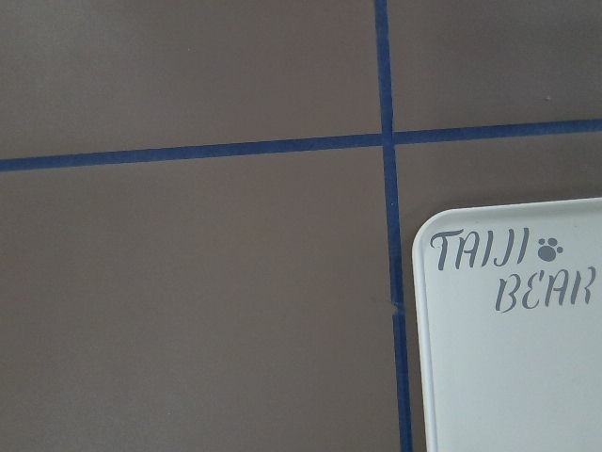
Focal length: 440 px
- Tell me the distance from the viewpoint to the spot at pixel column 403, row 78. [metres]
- 0.347 metres
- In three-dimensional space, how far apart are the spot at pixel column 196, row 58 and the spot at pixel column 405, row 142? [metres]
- 0.180 metres
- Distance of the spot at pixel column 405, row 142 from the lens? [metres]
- 0.349 metres
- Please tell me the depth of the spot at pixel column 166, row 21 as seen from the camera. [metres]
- 0.349 metres
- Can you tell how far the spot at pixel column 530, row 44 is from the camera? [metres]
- 0.344 metres
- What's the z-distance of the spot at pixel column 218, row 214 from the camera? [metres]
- 0.353 metres
